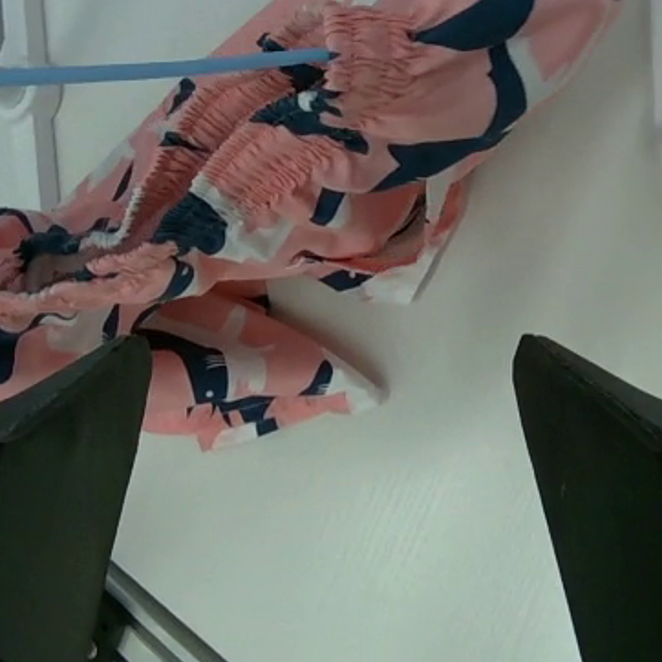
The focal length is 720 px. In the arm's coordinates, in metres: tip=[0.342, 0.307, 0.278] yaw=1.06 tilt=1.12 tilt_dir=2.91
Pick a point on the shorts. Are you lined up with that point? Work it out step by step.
Shorts: at (439, 52)
Going straight down, the gripper lands at: (583, 373)
Gap right in the image ≈ 0.004 m
Gap up in the image ≈ 0.093 m
Image right, in the arm's axes = (cos(yaw), sin(yaw)) = (cos(1.06), sin(1.06)) = (0.489, 0.872)
Image up, in the arm's axes = (-sin(yaw), cos(yaw)) = (-0.872, 0.489)
Move = gap right · image right + gap up · image up = 0.004 · (0.489, 0.872) + 0.093 · (-0.872, 0.489) = (-0.079, 0.049) m
New position = tip + move = (0.342, 0.307) + (-0.079, 0.049) = (0.263, 0.356) m
Length of the move = √((-0.079)² + 0.049²) = 0.093 m
Lined up (within 0.02 m)? 0.093 ≥ 0.02, so no
